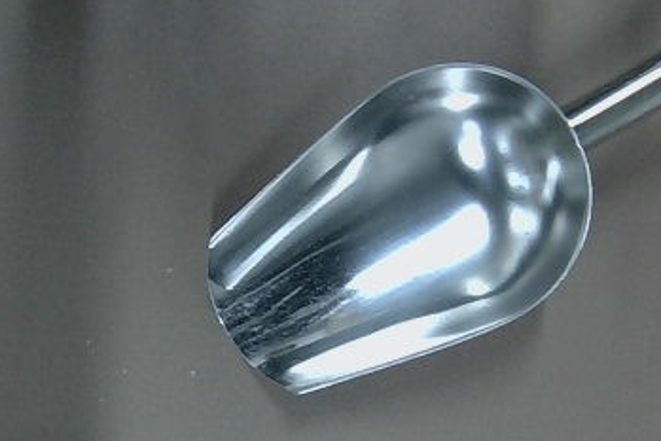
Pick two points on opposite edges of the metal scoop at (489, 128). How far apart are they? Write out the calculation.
Real size: about 8.4 cm
Edge pixels: (438, 67), (585, 241)
Size in pixels = sqrt((585 - 438)^2 + (241 - 67)^2) = 228 px
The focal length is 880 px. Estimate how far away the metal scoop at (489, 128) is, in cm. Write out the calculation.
Depth = focal length * real size / size in pixels = 880 * 8.4 / 228 = 32.4 cm
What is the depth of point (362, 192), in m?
0.331
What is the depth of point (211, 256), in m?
0.347
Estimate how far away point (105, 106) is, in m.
0.351
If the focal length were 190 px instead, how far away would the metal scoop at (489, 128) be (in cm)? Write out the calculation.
Depth = focal length * real size / size in pixels = 190 * 8.4 / 228 = 7.0 cm
